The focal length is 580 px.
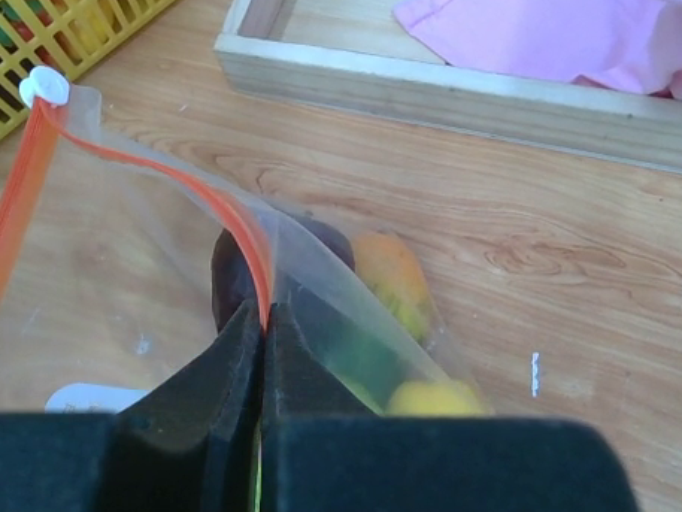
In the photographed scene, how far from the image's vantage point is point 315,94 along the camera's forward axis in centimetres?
42.4

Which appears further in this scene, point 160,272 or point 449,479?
point 160,272

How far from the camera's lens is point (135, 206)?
16.87 inches

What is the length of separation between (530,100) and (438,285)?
0.127 meters

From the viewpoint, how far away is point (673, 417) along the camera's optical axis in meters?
0.340

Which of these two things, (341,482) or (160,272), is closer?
(341,482)

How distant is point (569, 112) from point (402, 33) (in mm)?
150

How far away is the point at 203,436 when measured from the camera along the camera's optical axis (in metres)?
0.067

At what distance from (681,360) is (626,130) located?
0.138m

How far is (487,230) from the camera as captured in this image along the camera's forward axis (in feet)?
1.278

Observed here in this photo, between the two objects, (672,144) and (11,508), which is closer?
(11,508)

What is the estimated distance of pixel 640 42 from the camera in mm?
405

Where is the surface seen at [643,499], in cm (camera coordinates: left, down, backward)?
(-16.2, 13.1, -32.8)

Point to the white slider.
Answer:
(45, 85)

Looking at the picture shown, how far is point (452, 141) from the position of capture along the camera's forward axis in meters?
0.414

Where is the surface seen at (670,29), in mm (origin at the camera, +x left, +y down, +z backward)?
(-154, -107, -282)

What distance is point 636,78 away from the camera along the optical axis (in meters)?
0.355

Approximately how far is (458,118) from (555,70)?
78mm
